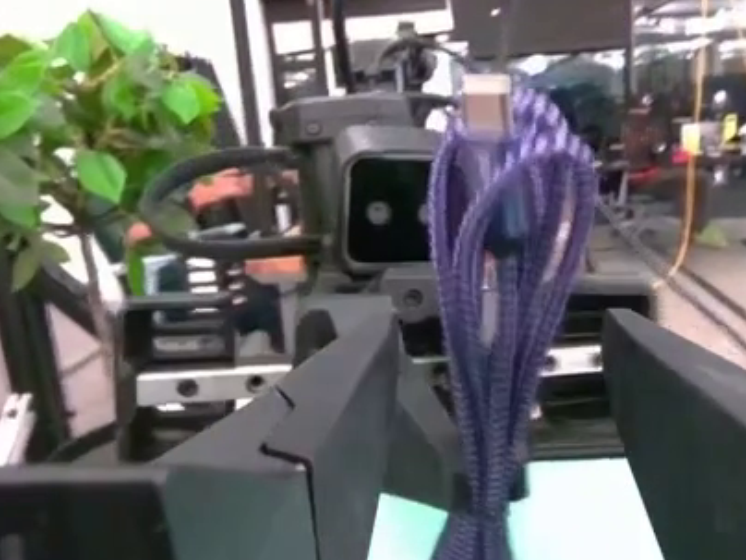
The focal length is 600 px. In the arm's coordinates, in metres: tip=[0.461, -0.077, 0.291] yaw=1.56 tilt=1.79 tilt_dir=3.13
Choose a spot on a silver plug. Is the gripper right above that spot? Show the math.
Silver plug: at (486, 97)
Where the gripper would land: (514, 344)
Offset right in the picture ~ -0.005 m
Offset up in the picture ~ 0.001 m
Picture right, in the arm's axes = (cos(yaw), sin(yaw)) = (cos(1.56), sin(1.56)) = (0.011, 1.000)
Picture up, in the arm's axes = (-sin(yaw), cos(yaw)) = (-1.000, 0.011)
Move = offset right * picture right + offset up * picture up = -0.005 * (0.011, 1.000) + 0.001 * (-1.000, 0.011) = (-0.001, -0.005) m
New position = tip + move = (0.461, -0.077) + (-0.001, -0.005) = (0.460, -0.082) m
Length of the move = sqrt((-0.001)**2 + (-0.005)**2) = 0.005 m
Lined up (within 0.02 m)? 0.005 < 0.02, so yes
